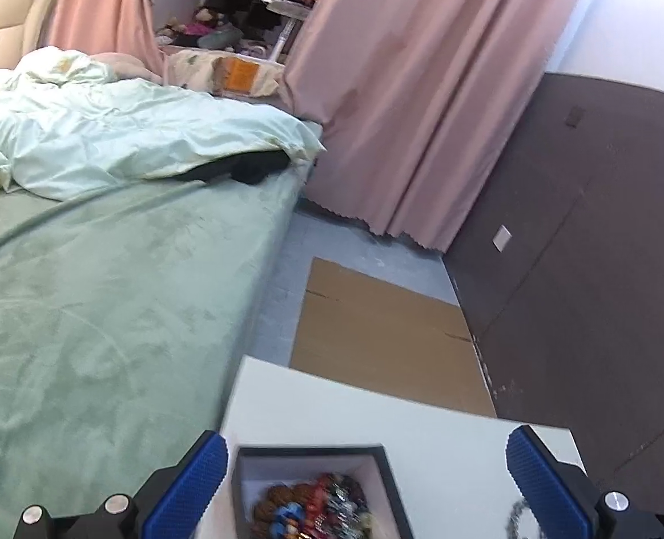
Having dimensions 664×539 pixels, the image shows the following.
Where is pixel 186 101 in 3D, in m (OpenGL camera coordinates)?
(-0.454, 0.535, -0.939)

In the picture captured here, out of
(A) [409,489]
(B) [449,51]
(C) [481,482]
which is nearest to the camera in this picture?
(A) [409,489]

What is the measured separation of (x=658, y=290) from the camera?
562mm

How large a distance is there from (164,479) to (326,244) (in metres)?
1.512

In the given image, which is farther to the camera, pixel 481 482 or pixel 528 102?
pixel 528 102

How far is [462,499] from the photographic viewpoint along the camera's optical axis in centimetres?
26.0

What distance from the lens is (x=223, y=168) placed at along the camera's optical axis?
65.0cm

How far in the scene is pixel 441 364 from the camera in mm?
1144

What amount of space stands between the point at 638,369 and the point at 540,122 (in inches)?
46.43

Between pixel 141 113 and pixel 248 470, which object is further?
pixel 141 113

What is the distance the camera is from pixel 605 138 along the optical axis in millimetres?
867

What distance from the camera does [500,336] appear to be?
115.0 centimetres

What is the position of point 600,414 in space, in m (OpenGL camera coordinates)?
(0.652, -0.329, -0.613)

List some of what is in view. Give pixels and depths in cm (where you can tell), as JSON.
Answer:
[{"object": "black box", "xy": [402, 532], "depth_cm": 17.6}, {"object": "green cover", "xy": [54, 338]}, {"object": "dark wall panel", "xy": [654, 281], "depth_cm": 58.3}, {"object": "white table", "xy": [368, 418], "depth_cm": 31.3}, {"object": "silver bracelet", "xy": [523, 529]}]

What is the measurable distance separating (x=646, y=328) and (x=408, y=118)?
125.8 centimetres

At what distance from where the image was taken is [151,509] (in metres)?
0.061

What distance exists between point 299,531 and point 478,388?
1.081 meters

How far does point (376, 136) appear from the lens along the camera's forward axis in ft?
4.898
